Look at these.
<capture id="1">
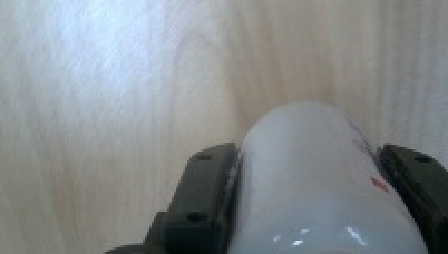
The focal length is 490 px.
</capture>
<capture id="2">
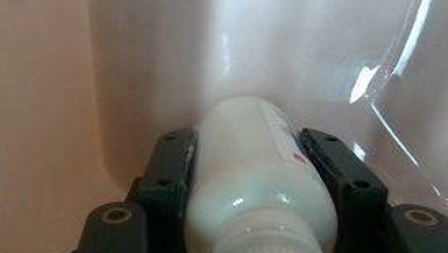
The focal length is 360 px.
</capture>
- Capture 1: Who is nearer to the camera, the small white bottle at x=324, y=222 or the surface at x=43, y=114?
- the small white bottle at x=324, y=222
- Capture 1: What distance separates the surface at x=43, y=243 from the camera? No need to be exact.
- 144 millimeters
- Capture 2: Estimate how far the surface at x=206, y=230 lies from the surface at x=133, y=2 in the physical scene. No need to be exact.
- 72 millimeters
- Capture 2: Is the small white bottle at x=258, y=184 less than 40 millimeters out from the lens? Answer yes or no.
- no
